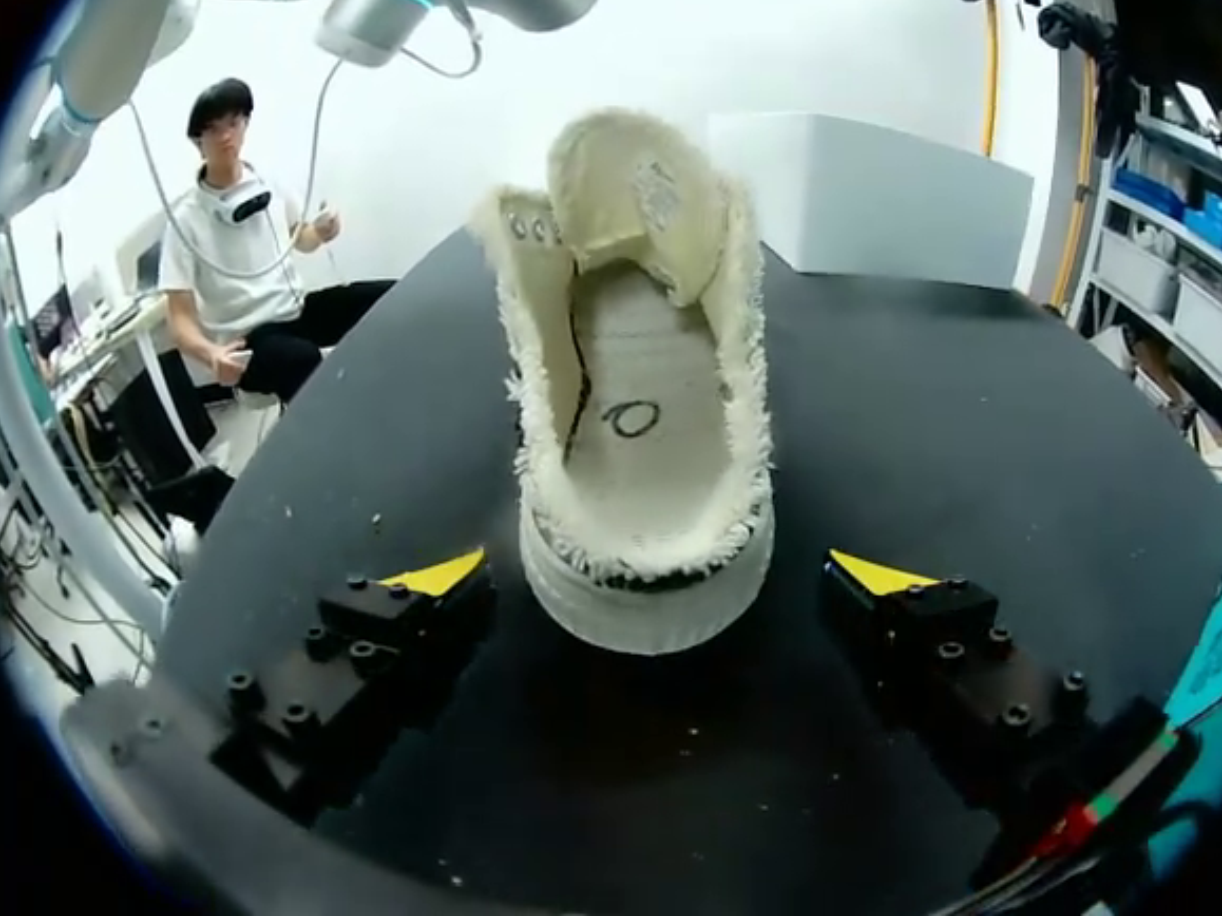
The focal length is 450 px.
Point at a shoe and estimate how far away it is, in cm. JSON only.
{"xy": [619, 421], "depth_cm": 17.6}
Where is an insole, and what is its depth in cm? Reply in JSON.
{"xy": [651, 452], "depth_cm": 16.0}
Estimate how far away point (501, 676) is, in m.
0.101
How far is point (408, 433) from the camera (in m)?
0.185
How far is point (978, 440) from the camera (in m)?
0.181
